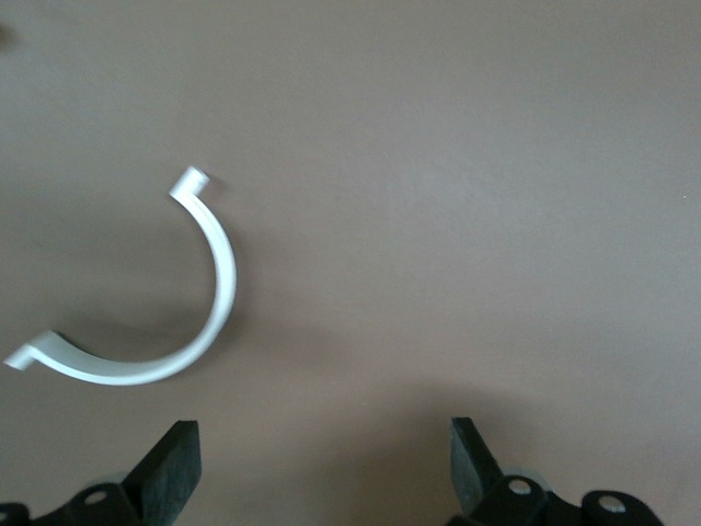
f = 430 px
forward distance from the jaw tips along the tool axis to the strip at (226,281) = 15.7 cm
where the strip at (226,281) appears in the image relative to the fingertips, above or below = above
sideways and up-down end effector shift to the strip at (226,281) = 8.6 cm left, 3.9 cm up
